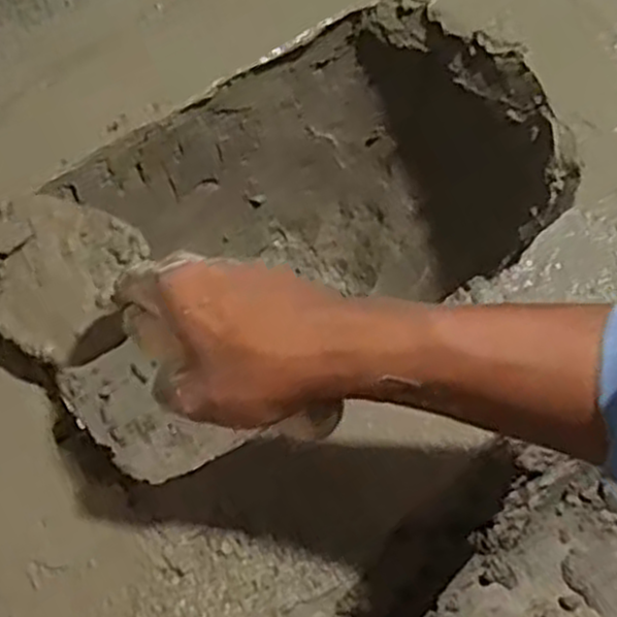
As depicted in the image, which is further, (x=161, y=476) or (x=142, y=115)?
(x=161, y=476)

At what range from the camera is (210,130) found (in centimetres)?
65.1

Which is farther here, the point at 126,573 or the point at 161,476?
the point at 161,476

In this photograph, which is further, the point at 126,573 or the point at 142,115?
the point at 142,115

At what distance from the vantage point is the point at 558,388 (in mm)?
331

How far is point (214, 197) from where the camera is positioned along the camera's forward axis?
0.708 meters

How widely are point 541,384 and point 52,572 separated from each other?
0.943 ft

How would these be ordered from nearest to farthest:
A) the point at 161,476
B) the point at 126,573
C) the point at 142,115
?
the point at 126,573
the point at 142,115
the point at 161,476

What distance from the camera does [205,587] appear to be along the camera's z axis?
1.459 feet

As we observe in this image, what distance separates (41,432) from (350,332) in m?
0.237

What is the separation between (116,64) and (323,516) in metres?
0.418

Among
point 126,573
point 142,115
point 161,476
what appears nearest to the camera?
point 126,573

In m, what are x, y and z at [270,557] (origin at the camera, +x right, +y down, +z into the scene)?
(-0.021, 0.135, 0.454)

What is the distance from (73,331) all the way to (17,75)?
247mm

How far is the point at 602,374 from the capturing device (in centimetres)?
32.6

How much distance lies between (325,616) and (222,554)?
0.211 feet

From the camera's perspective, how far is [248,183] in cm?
72.2

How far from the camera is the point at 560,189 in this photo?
56.6cm

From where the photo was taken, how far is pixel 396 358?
339 mm

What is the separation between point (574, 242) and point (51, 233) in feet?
1.102

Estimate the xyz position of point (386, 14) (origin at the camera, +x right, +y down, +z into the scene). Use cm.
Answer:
(6.4, -24.2, 64.5)

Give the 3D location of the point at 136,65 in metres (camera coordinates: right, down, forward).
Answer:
(-0.134, -0.190, 0.616)

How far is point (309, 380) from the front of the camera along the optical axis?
1.167 feet
